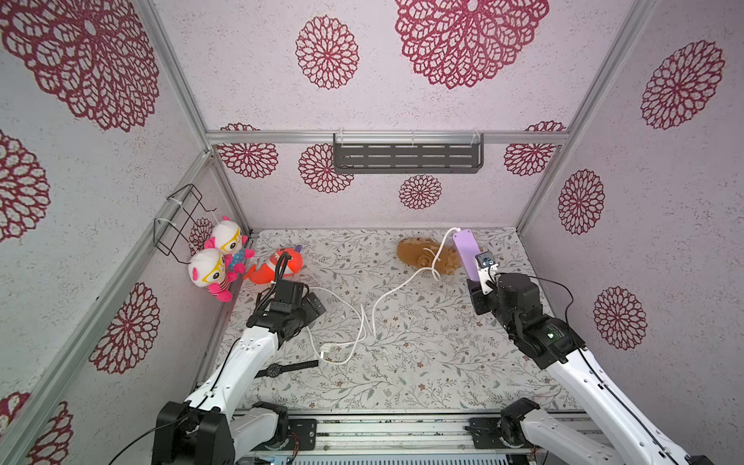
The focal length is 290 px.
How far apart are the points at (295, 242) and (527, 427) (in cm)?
97.9
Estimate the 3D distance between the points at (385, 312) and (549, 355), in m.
0.571
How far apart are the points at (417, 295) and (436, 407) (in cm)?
36.6
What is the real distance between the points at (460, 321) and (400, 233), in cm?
44.5
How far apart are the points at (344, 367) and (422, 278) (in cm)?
43.2
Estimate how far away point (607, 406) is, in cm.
42.9
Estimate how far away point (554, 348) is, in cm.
48.1
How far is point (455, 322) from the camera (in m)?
0.966
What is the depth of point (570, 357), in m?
0.473
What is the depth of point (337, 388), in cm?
83.5
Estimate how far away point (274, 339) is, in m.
0.562
